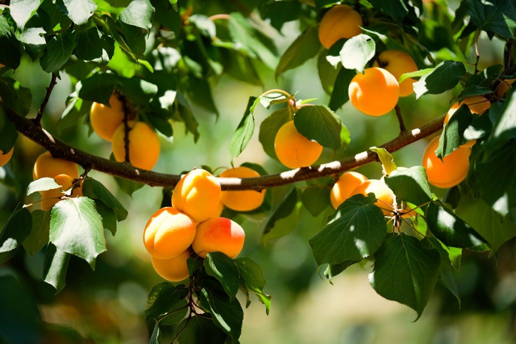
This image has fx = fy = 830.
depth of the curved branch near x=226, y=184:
82.0 cm.
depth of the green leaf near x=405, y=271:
67.3 cm.
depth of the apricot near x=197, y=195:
76.6 cm.
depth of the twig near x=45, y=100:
80.5 cm.
